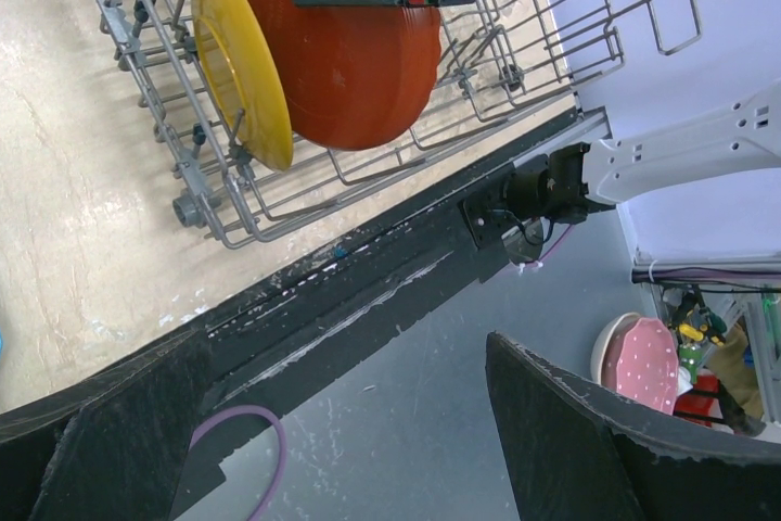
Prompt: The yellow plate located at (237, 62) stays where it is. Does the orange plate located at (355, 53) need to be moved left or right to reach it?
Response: Left

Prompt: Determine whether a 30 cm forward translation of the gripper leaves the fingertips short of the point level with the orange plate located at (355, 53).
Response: No

